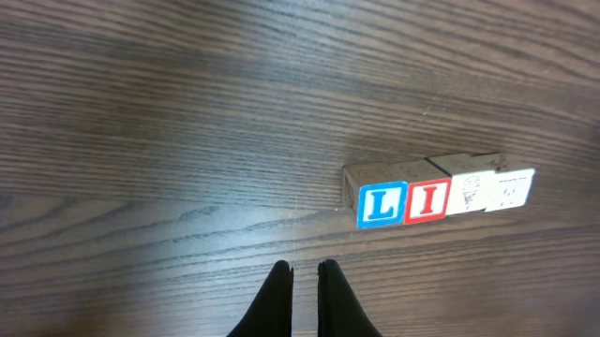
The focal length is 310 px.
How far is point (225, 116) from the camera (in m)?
0.172
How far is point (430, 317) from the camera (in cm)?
28.8
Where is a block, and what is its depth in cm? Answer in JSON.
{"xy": [472, 173], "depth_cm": 18.7}
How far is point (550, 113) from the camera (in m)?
0.217
